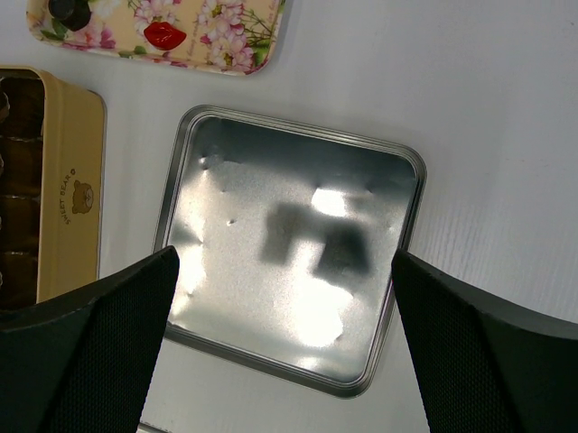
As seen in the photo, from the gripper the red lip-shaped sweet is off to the left.
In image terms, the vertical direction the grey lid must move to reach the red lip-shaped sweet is up.
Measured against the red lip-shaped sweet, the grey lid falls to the right in the image.
